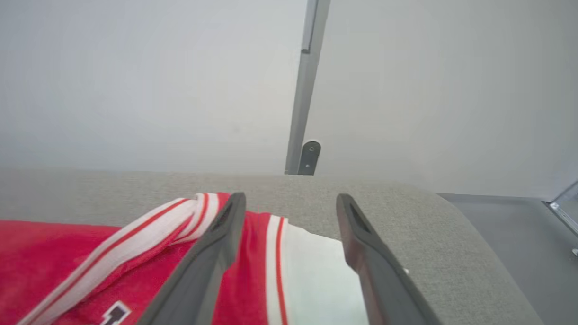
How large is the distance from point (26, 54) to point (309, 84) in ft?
1.327

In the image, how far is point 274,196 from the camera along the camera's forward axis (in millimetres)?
280

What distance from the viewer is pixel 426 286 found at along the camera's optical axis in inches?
8.70

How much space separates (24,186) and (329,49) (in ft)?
1.368

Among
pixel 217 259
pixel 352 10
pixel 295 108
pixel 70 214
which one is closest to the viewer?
pixel 217 259

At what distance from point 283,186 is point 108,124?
318 millimetres

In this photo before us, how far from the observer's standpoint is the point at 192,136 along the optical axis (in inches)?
16.28

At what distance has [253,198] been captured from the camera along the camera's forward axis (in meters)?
0.272

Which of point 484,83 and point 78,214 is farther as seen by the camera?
point 484,83

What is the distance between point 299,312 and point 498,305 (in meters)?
0.196

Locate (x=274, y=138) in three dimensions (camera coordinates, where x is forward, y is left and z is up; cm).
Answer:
(44.1, 2.9, 4.5)

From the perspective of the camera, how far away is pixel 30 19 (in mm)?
270

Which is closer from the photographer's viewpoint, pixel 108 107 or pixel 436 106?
pixel 108 107

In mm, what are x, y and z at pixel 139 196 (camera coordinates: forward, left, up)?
(248, 160, -37)

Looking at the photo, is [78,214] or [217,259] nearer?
[217,259]

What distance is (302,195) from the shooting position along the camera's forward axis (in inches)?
11.31

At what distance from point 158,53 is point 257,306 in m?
0.339

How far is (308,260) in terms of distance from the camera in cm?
21.4

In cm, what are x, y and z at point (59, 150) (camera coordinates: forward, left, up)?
(39.3, 40.3, 2.1)

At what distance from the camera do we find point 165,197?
0.252 meters

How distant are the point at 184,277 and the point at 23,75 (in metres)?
0.454

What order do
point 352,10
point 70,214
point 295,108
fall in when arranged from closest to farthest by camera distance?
point 70,214, point 352,10, point 295,108

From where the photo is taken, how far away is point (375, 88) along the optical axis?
0.411 meters
